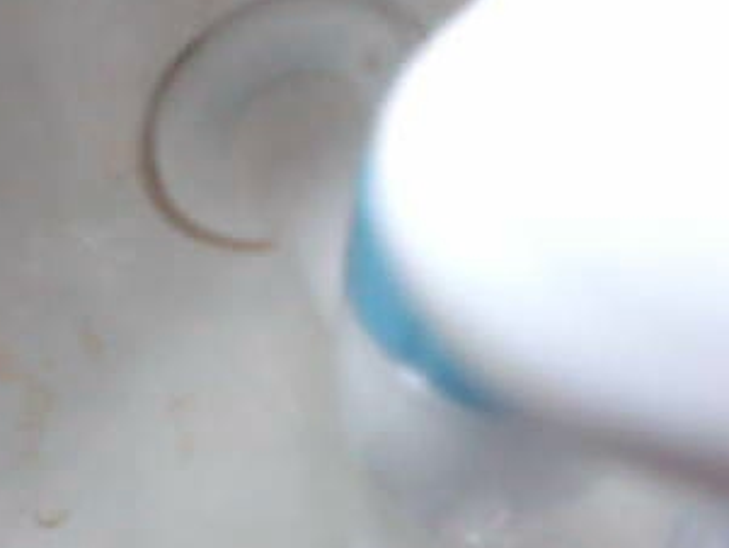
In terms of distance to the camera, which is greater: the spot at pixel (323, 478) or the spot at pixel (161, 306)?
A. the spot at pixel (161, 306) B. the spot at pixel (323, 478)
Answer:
B. the spot at pixel (323, 478)
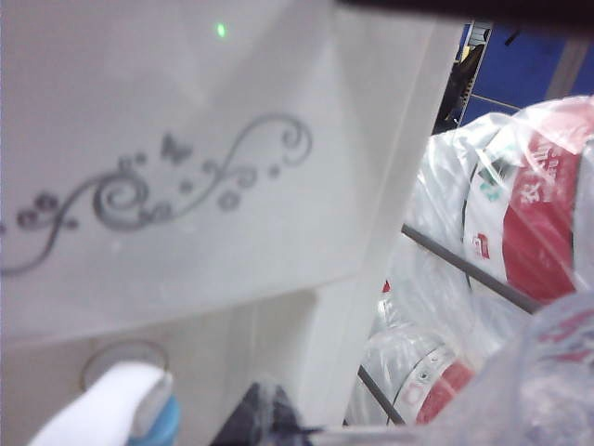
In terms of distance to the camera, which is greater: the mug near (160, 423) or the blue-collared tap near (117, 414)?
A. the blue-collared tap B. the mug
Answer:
B. the mug
